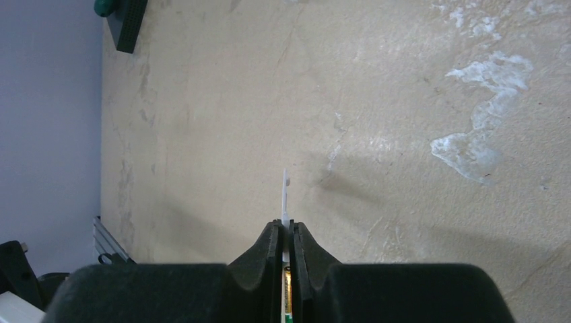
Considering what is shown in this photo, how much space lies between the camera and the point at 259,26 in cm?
25.1

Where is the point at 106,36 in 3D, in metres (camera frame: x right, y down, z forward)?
(-0.397, -0.280, 0.623)

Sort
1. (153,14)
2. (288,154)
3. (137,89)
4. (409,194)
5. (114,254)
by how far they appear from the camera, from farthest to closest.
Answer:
1. (114,254)
2. (137,89)
3. (153,14)
4. (288,154)
5. (409,194)

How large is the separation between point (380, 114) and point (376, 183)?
41mm

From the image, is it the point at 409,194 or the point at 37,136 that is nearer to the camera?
the point at 409,194

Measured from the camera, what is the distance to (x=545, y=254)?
0.121 metres

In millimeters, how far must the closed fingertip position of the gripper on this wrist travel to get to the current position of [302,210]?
72

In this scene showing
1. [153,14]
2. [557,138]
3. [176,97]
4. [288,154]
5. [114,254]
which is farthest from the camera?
[114,254]

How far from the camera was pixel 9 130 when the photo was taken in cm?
58.3

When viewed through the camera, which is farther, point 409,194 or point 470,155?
point 409,194

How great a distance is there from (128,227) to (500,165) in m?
0.579

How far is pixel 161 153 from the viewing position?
0.412 metres

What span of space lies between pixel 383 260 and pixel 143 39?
48.2cm

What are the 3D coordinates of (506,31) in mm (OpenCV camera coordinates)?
(96, -60, 129)

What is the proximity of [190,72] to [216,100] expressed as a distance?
7.2cm

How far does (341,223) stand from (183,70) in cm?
27.8

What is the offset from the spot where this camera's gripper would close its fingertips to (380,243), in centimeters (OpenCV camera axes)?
(5.6, 2.0, 2.7)

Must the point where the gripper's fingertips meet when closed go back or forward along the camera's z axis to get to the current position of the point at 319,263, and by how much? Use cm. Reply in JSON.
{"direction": "back", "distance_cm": 6.6}

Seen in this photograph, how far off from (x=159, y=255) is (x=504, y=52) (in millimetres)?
458

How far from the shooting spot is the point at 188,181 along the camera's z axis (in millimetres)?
355

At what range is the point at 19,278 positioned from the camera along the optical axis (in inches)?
11.04

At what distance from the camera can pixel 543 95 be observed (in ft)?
0.395

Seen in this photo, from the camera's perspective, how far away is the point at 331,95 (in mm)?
198

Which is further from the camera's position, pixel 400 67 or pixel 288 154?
pixel 288 154

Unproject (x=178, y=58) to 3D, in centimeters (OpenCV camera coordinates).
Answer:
(-14.1, -13.6, 36.6)

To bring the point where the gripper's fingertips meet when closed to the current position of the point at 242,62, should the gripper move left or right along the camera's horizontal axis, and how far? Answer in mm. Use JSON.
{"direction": "left", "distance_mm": 43}

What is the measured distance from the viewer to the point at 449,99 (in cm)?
14.6
